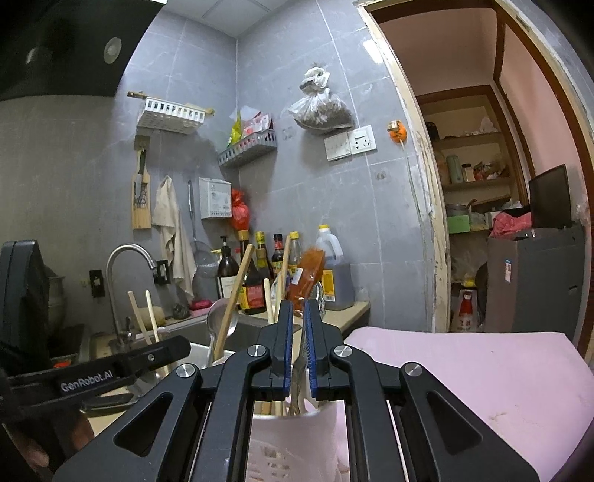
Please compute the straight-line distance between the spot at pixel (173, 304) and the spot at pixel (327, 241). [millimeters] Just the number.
568

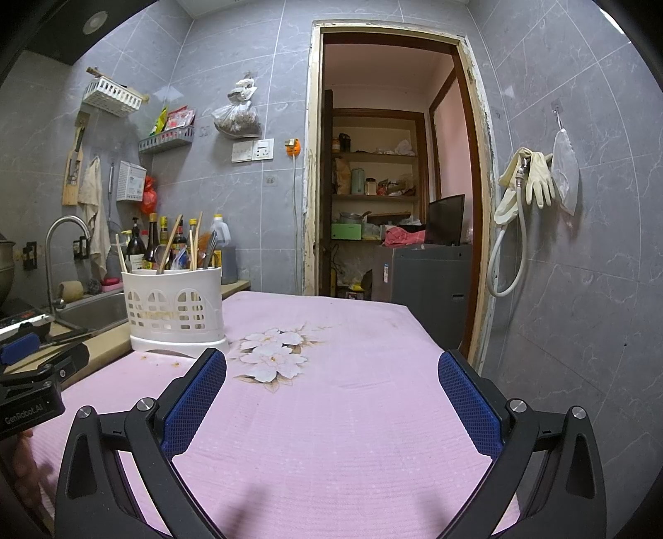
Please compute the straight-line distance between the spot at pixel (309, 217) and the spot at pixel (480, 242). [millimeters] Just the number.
702

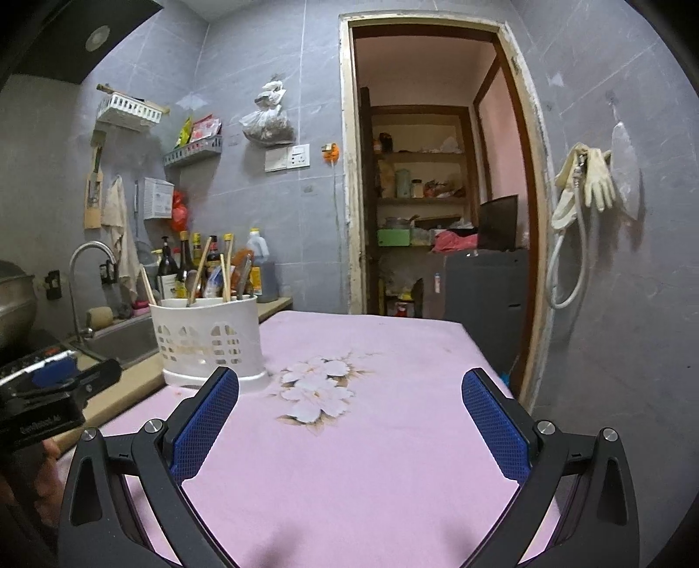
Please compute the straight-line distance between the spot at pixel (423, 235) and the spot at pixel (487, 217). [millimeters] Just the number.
618

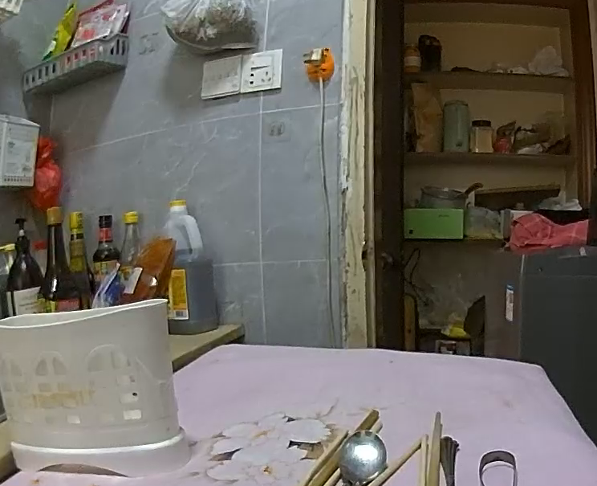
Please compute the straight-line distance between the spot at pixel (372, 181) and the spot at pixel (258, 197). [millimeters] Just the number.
222

